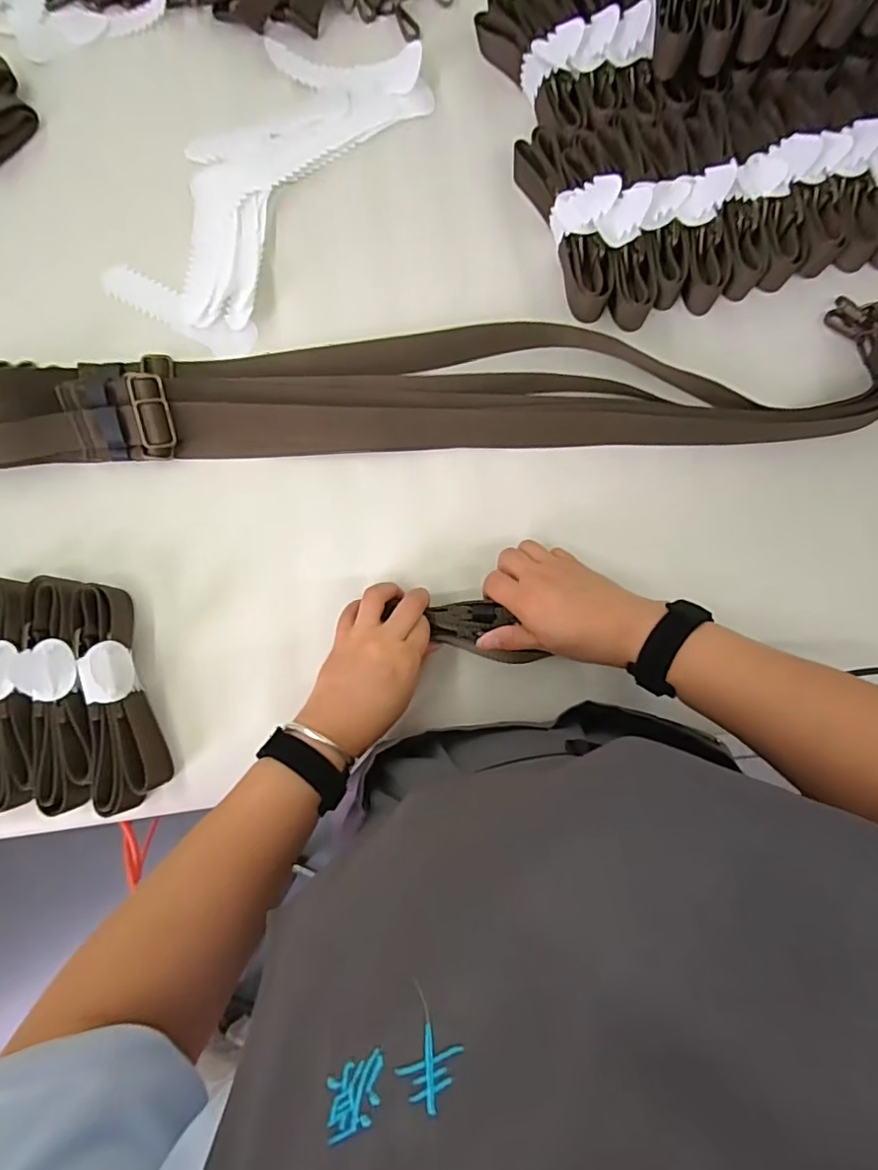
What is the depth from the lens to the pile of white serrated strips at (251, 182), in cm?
57.8
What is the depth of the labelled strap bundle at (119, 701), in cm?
47.6
